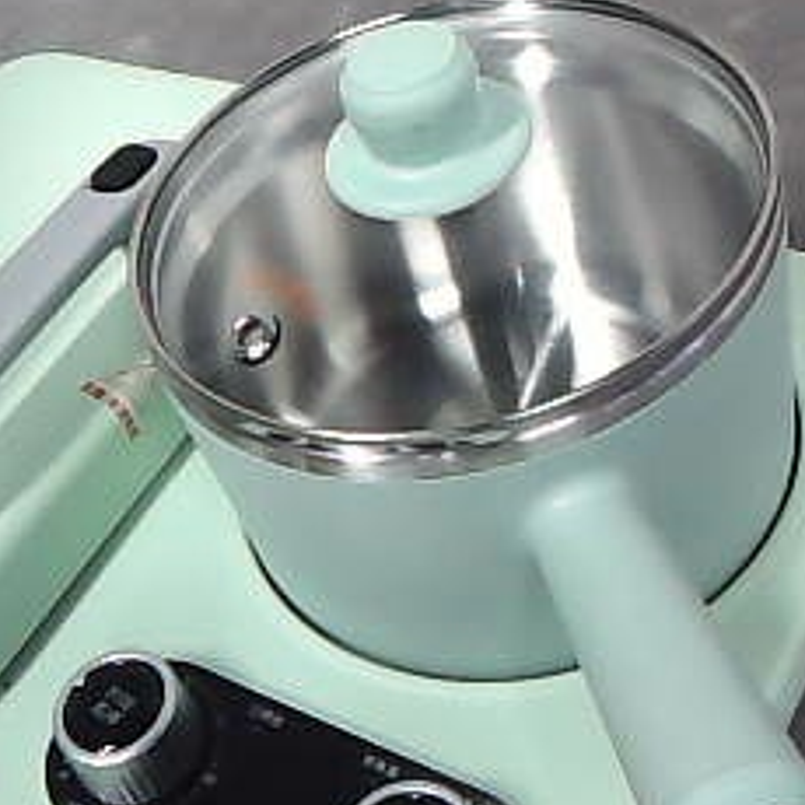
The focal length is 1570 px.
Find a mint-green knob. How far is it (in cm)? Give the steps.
Location: (432, 134)
Endpoints: (428, 22), (428, 215)
Span in the image = 215 - 22 = 193 px
Real span ≈ 4.3 cm
Depth = focal length · real span / span in the image = 1570 · 4.3 / 193 = 35.0 cm
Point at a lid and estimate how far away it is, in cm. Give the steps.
Location: (470, 222)
Endpoints: (149, 321), (773, 148)
Span in the image = √((773 - 149)² + (321 - 148)²) = 648 px
Real span ≈ 15.5 cm
Depth = focal length · real span / span in the image = 1570 · 15.5 / 648 = 37.6 cm
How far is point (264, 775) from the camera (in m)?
0.381
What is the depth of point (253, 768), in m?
0.384
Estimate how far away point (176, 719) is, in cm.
38.1
